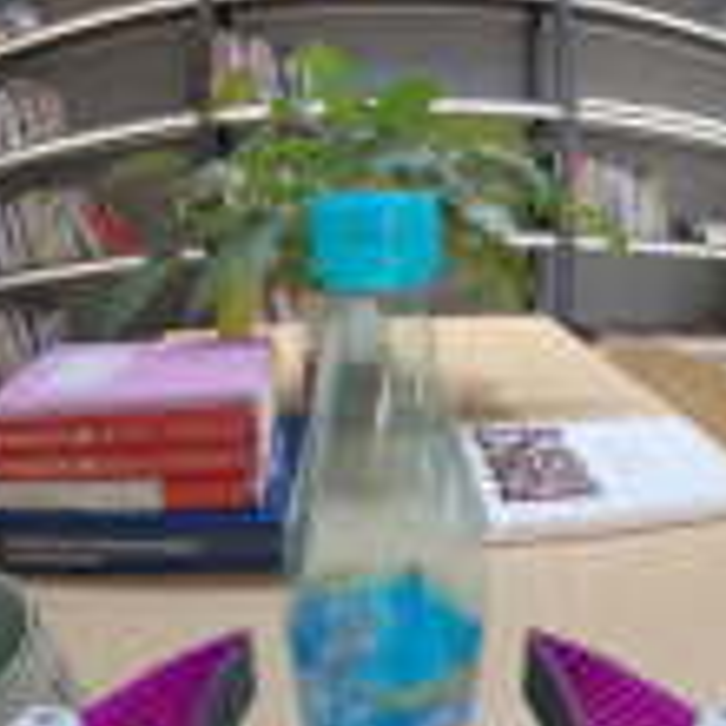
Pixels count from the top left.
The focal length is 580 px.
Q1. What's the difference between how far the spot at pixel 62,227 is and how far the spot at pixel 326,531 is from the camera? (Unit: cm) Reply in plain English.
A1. By about 160.2 centimetres.

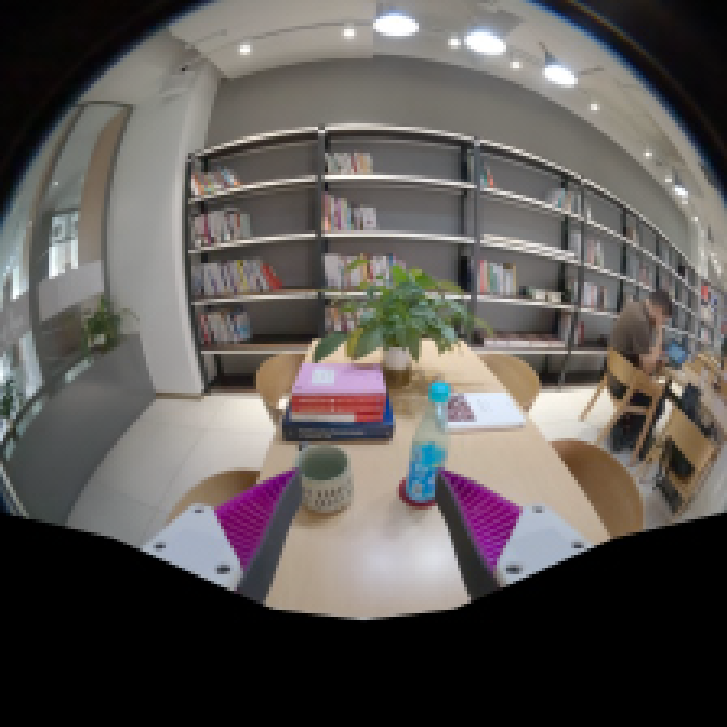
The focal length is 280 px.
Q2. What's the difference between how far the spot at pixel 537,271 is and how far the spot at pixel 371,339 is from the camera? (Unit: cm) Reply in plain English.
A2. By about 139.2 centimetres.

